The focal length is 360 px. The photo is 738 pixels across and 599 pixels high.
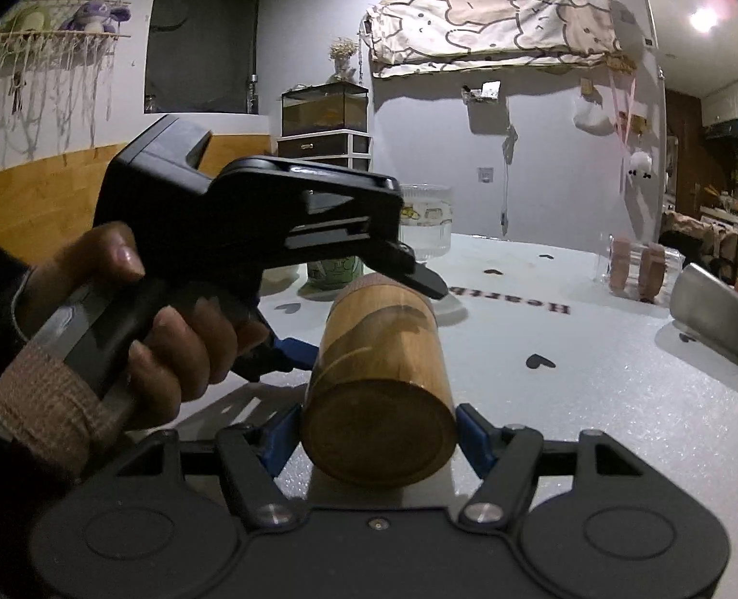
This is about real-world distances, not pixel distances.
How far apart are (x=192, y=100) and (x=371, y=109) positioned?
761 mm

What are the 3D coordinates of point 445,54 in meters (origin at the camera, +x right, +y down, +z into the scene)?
(0.265, -0.893, 1.052)

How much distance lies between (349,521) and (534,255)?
0.607m

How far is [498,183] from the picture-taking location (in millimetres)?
1181

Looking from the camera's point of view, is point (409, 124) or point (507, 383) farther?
point (409, 124)

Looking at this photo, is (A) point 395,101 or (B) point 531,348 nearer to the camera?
(B) point 531,348

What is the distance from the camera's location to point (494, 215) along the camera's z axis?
122.7 cm

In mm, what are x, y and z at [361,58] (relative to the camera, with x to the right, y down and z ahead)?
(-40, -999, 1235)

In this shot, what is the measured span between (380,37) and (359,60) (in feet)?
0.488

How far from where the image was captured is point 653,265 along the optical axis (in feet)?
1.171

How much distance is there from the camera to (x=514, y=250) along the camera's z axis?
60.5 cm

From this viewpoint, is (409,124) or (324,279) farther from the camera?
(409,124)

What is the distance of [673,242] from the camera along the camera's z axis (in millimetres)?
946

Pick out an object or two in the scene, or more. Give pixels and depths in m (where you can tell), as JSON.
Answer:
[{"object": "white table", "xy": [591, 397], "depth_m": 0.205}, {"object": "wooden cup", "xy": [379, 388], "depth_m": 0.108}, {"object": "metal cup", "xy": [711, 311]}]

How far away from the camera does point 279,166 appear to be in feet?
0.451

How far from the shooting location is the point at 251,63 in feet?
4.730

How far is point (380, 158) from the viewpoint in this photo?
1.364m

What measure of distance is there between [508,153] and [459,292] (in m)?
0.969
